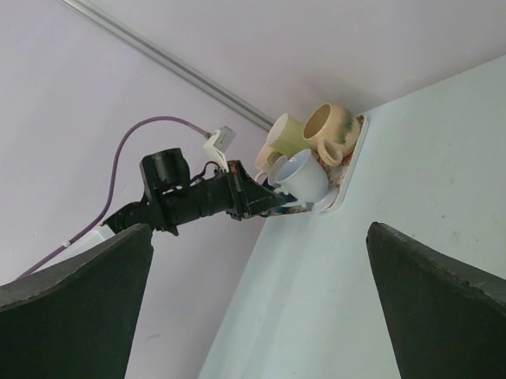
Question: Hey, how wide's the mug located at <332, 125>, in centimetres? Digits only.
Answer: 10.9

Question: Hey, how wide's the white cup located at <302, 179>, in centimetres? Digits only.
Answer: 7.5

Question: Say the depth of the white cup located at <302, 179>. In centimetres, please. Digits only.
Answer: 68.1

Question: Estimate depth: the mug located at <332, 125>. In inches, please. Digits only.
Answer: 27.1

